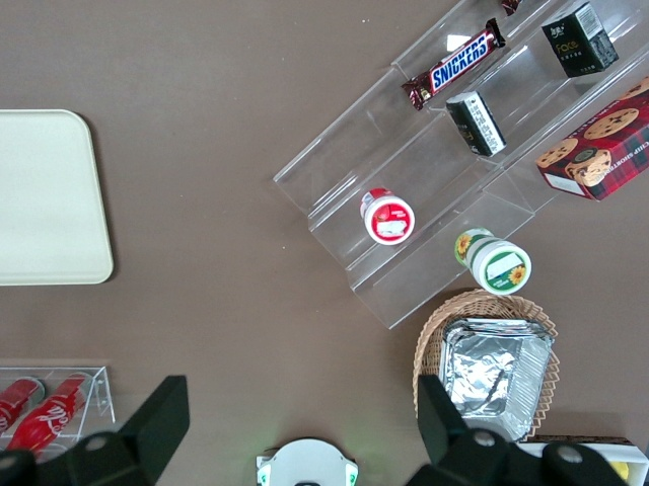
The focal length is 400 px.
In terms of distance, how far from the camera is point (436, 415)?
0.12m

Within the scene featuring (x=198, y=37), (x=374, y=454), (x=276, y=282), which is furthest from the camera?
(x=374, y=454)

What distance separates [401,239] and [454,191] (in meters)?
0.24

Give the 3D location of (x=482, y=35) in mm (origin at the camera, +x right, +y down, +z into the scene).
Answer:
(177, -239, 473)

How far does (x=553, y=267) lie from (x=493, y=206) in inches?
8.26

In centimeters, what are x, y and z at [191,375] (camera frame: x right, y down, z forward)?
(-23.7, 23.0, 68.6)

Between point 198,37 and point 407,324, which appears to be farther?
point 407,324

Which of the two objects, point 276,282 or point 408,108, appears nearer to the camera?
point 408,108

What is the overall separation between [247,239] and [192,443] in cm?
40.3

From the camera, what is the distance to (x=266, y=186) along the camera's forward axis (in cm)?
59.8

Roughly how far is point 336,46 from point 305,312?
40.1 centimetres

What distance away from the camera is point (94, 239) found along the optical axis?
23.98 inches

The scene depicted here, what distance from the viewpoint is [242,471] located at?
752mm

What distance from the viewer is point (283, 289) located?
64.7 cm

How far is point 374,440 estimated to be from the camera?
2.429 ft

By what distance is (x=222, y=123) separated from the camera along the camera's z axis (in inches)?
22.33

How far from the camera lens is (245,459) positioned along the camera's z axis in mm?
743

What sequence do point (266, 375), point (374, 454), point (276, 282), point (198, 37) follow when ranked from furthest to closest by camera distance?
point (374, 454) > point (266, 375) > point (276, 282) > point (198, 37)

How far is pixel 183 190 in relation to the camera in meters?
0.59

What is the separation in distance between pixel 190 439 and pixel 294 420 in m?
0.19

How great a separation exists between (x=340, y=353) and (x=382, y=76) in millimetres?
444

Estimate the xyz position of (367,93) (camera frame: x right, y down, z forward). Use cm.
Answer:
(5.1, -20.2, 55.5)

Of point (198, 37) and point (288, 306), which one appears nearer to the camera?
point (198, 37)
